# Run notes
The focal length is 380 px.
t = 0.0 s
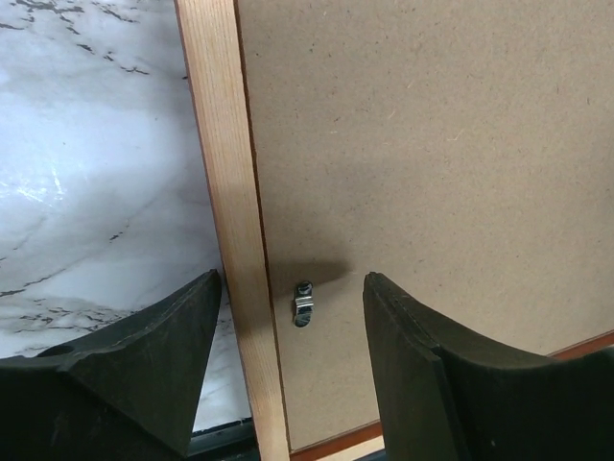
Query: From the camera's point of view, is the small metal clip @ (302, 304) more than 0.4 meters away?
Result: No
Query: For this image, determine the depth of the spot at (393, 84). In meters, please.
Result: The z-distance from the camera to the spot at (393, 84) is 0.14 meters.
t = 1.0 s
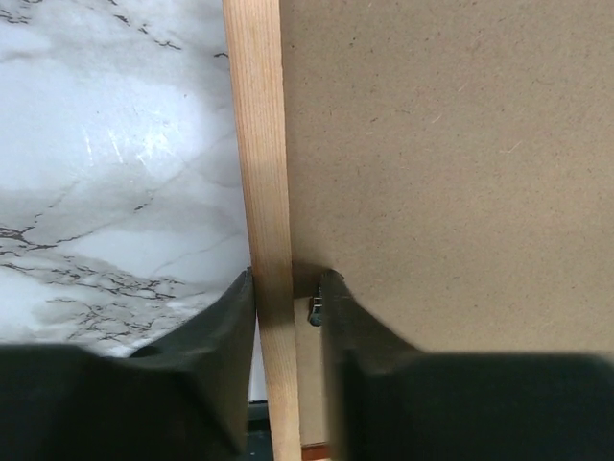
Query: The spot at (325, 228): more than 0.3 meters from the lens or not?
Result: No
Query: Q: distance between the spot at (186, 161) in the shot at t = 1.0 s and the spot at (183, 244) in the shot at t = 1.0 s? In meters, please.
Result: Measured point to point, the spot at (186, 161) in the shot at t = 1.0 s and the spot at (183, 244) in the shot at t = 1.0 s are 0.03 meters apart.
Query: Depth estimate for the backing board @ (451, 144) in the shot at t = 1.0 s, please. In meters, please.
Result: Relative to the camera, the backing board @ (451, 144) in the shot at t = 1.0 s sits at a depth of 0.14 meters.
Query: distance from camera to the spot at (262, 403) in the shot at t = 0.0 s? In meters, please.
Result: In camera coordinates, the spot at (262, 403) in the shot at t = 0.0 s has a depth of 0.17 meters.
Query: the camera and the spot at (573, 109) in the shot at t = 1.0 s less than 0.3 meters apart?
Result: Yes
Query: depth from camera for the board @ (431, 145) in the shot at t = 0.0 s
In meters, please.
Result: The board @ (431, 145) in the shot at t = 0.0 s is at a depth of 0.15 meters.
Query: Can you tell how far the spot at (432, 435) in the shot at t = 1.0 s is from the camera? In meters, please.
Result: The spot at (432, 435) in the shot at t = 1.0 s is at a depth of 0.03 meters.
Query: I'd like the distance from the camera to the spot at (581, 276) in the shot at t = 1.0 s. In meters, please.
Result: The spot at (581, 276) in the shot at t = 1.0 s sits 0.18 meters from the camera.
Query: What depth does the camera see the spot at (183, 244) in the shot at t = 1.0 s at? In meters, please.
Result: The spot at (183, 244) in the shot at t = 1.0 s sits 0.15 meters from the camera.
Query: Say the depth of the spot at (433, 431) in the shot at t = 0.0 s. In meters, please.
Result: The spot at (433, 431) in the shot at t = 0.0 s appears at a camera distance of 0.07 meters.
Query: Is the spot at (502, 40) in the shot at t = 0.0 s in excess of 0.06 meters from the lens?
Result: Yes
